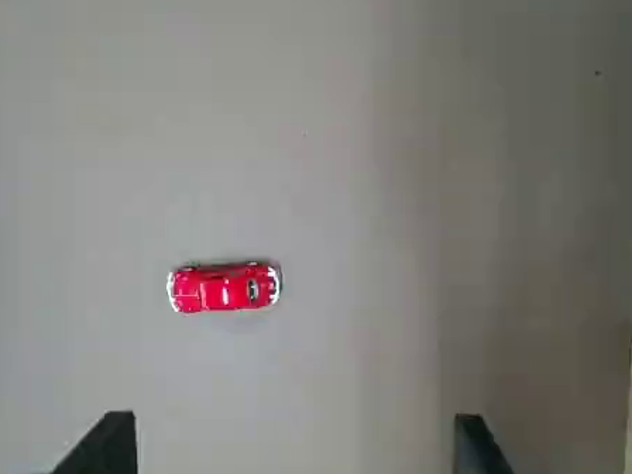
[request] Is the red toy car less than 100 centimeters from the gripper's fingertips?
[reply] yes
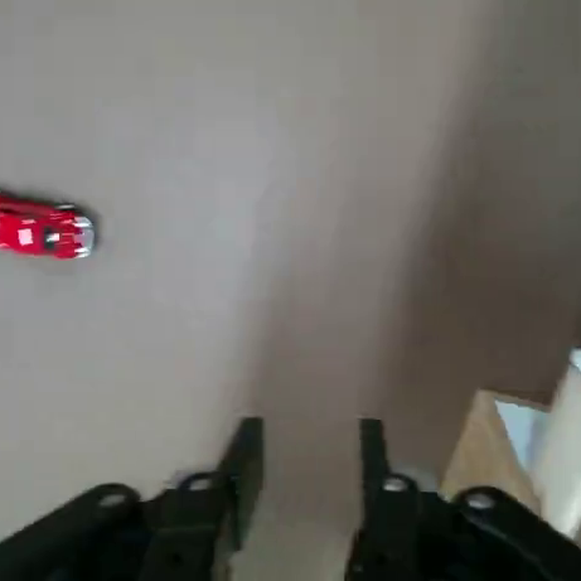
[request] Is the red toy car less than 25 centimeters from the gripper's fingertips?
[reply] no
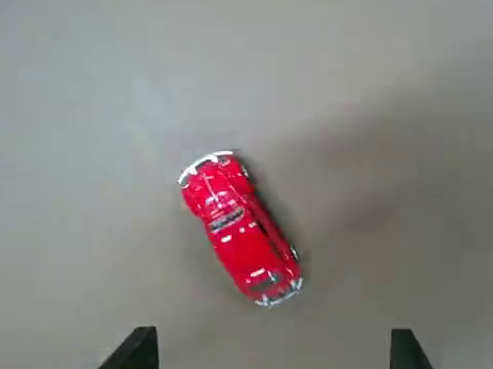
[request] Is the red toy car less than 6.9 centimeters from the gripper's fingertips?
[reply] no
